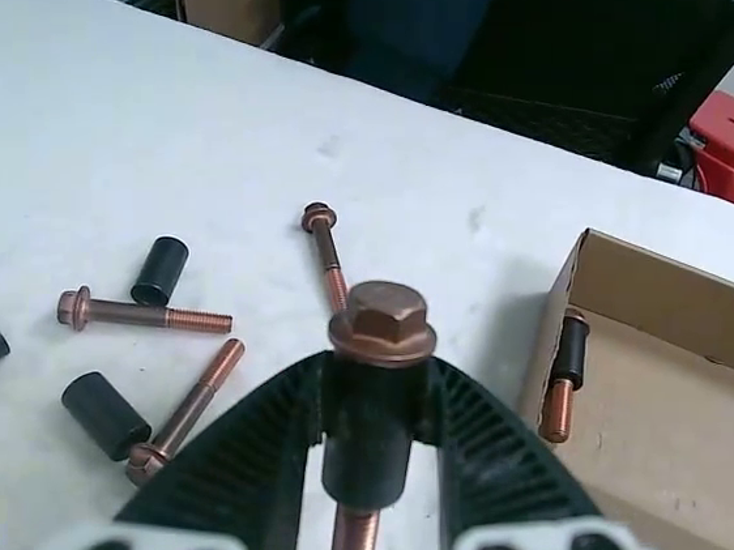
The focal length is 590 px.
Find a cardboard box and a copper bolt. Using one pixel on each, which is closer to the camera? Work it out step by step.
Cardboard box: at (685, 446), depth ≈ 28.4 cm
Copper bolt: at (146, 456), depth ≈ 21.9 cm
Compare the depths: 21.9 < 28.4
Closer to the camera: copper bolt
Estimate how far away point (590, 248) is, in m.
0.309
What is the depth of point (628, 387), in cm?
30.2
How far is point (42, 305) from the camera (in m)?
0.274
